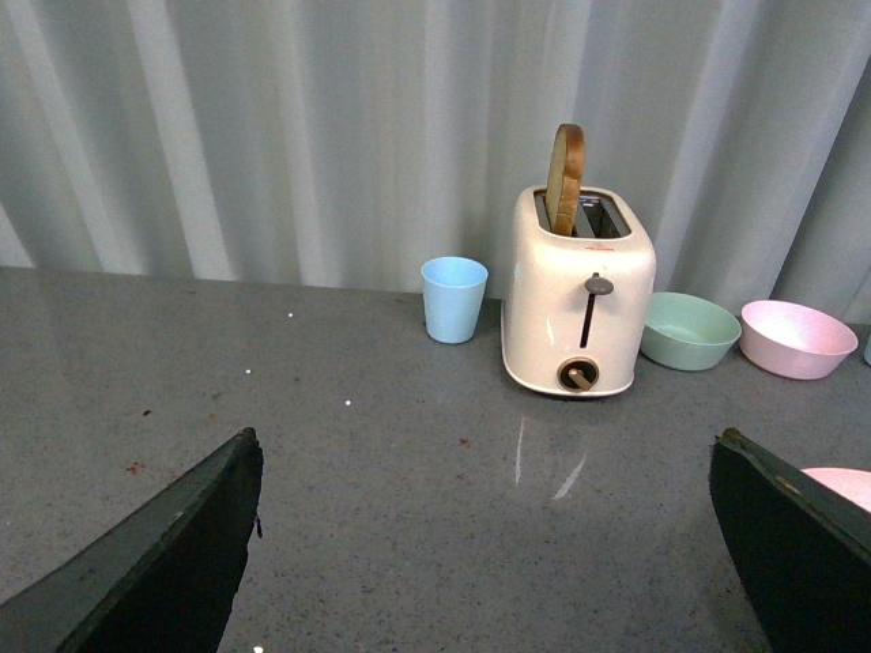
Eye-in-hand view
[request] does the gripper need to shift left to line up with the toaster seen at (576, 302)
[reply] no
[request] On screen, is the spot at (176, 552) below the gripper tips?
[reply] yes
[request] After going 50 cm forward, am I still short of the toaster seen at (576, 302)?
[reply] no
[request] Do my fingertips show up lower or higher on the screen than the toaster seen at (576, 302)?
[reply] lower
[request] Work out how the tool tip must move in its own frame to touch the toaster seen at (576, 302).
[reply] right by 12.1 cm, down by 15.4 cm and forward by 36.7 cm
